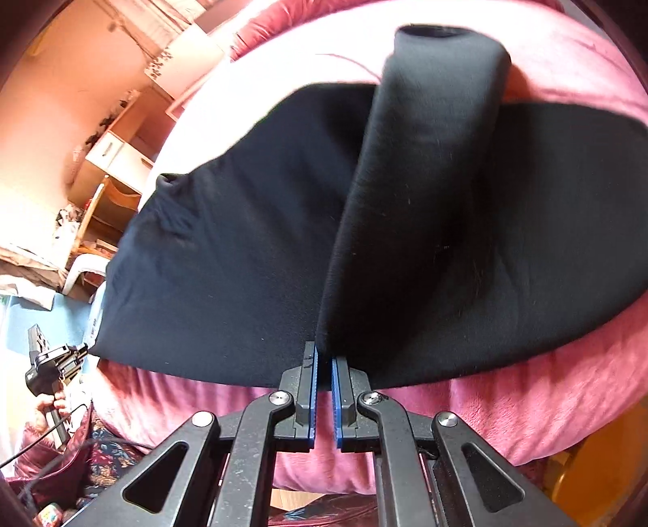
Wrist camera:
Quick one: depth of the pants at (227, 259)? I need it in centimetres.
Estimated at 17.2 centimetres.
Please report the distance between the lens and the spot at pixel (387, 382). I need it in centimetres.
Looks like 10.9 centimetres.
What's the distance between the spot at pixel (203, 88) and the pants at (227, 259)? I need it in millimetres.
Around 958 millimetres.
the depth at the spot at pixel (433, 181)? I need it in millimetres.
That's 99 millimetres.
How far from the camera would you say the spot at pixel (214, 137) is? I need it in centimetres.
Around 31.1 centimetres.
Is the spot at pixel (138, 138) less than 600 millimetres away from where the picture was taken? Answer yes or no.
no
